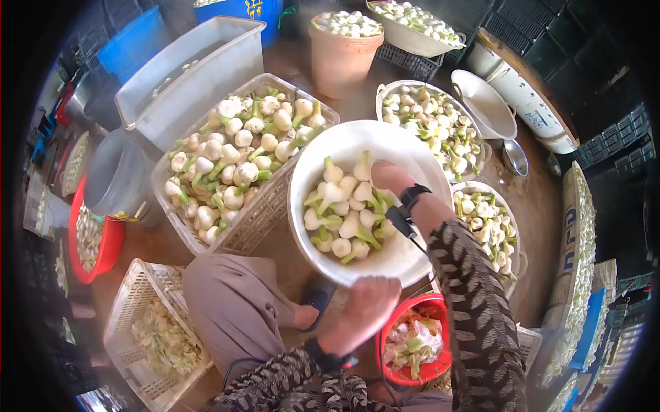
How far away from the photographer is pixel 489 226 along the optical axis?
641 mm

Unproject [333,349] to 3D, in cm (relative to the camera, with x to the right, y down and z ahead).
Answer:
(-1.2, 21.5, 28.1)

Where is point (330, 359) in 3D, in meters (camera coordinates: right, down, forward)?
(-0.016, 0.237, 0.281)

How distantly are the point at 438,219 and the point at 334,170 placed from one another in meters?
0.304

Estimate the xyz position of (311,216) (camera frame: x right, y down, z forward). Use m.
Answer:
(-0.081, 0.010, 0.580)

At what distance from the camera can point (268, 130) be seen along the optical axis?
50.4 cm

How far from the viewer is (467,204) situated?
663mm

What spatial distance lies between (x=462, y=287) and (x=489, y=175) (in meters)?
1.049

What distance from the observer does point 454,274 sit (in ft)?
0.783

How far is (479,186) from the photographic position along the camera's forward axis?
707 mm

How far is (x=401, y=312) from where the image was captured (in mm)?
483

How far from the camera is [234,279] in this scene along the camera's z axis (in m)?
0.295

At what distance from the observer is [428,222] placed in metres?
0.321

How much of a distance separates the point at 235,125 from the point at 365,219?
1.470ft

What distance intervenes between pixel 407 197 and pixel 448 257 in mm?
133

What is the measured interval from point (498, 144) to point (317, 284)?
128.5 centimetres

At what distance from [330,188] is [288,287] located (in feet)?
1.327

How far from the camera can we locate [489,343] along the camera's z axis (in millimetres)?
141

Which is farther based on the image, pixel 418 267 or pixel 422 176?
pixel 422 176
